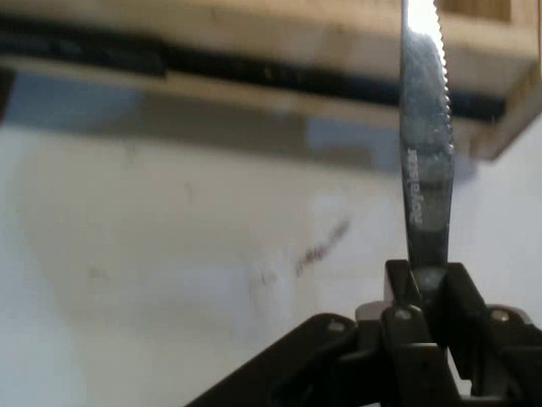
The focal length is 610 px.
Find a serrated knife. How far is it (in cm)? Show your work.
Position in the image: (427, 134)
Edges: (400, 110), (449, 108)
Span in pixels = √((449 - 400)² + (110 - 108)²) = 49 px
True span ≈ 1.4 cm
Distance = focal length × true span / span in pixels = 610 × 1.4 / 49 = 17.4 cm
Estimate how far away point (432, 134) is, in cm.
17.8
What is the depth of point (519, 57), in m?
0.290
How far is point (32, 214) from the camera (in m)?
0.363
